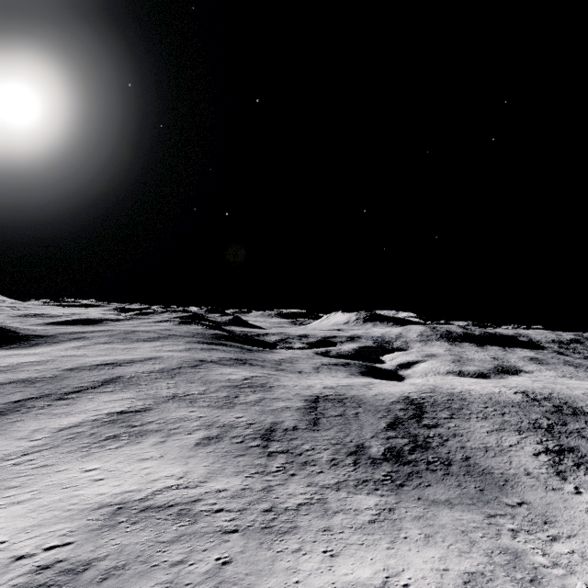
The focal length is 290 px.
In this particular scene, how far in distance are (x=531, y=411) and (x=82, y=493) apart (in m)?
68.4

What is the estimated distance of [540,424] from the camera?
159ft

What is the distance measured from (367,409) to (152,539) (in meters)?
39.9

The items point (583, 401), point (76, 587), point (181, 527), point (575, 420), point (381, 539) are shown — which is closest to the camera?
point (76, 587)

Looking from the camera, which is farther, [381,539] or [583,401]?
[583,401]

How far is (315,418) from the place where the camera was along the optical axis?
45.5m

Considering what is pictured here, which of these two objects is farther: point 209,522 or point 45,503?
point 45,503

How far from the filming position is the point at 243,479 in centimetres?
2728

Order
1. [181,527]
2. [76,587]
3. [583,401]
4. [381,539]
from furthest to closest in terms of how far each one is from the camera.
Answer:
[583,401] → [381,539] → [181,527] → [76,587]

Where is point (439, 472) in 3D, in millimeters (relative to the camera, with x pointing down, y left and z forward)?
(19982, -16283, 32875)

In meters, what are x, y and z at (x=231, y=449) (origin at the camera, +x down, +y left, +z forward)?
(17.76, 7.07, 33.53)

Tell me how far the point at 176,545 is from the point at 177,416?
28.1m

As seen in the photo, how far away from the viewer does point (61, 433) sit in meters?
38.2

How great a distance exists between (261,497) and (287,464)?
7.57m

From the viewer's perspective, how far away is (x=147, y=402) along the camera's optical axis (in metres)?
49.7

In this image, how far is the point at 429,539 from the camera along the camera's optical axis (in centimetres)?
2164

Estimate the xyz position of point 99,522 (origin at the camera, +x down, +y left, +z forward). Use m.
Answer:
(14.92, 12.70, 19.22)

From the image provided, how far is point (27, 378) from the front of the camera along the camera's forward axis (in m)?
63.2

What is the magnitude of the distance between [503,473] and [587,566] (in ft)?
45.5

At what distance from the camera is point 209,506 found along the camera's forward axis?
869 inches

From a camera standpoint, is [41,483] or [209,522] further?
[41,483]

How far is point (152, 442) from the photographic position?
114 ft

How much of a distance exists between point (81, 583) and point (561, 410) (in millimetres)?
74527
